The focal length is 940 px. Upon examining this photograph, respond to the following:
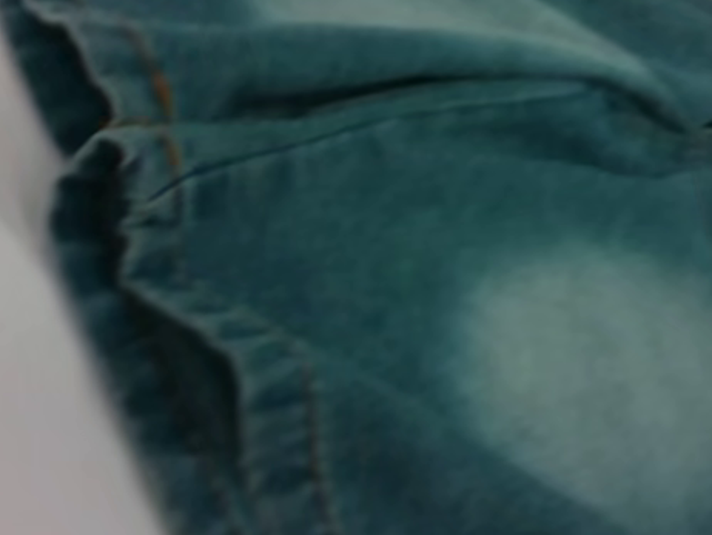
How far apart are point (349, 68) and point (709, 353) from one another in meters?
0.174

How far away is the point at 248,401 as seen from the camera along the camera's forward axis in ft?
0.643

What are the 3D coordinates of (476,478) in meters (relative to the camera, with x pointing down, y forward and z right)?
(0.051, 0.226, 0.029)

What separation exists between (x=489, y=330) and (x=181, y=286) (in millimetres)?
103

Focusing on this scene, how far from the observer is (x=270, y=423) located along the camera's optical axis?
198 mm

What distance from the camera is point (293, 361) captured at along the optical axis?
201 millimetres

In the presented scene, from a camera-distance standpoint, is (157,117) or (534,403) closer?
(157,117)

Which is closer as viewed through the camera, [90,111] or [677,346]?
[90,111]

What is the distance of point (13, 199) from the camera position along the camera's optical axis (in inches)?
8.68

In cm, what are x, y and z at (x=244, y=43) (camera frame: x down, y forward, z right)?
(-6.0, 25.3, -3.0)

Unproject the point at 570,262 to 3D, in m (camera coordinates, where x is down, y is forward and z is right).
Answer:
(-0.002, 0.328, 0.075)

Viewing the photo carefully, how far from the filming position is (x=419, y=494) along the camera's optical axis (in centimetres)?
21.6

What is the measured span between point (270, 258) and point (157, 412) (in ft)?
0.189

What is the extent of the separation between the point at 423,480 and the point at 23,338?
93 mm

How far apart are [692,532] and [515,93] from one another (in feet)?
0.517

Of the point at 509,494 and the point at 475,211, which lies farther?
the point at 475,211

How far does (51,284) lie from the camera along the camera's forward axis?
21.3 centimetres

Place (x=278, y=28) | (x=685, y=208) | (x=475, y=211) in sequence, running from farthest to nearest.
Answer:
(x=685, y=208) → (x=475, y=211) → (x=278, y=28)

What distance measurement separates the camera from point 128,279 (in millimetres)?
215

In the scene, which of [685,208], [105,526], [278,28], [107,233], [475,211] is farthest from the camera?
[685,208]

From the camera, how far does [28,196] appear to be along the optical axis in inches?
8.79

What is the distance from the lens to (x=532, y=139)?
34.8 centimetres
